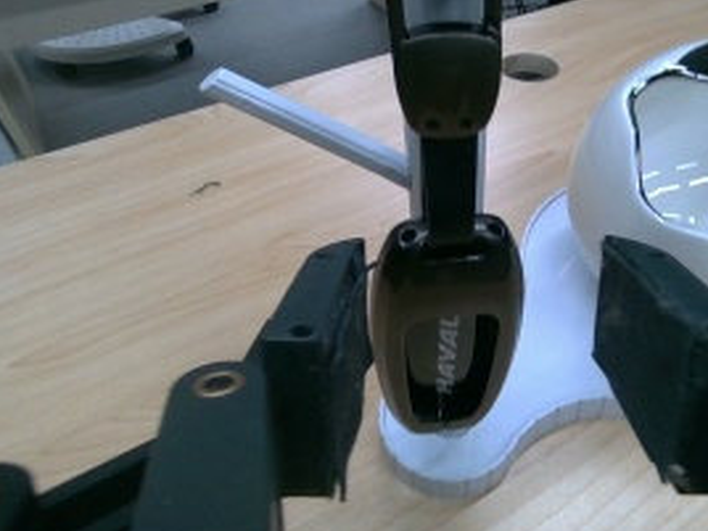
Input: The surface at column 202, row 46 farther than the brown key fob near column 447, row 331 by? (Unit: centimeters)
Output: About 178.9 cm.
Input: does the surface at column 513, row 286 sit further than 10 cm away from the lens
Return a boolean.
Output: True
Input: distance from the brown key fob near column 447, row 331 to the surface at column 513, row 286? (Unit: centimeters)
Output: approx 2.3 cm
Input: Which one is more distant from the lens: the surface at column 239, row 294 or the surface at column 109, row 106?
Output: The farther one is the surface at column 109, row 106.
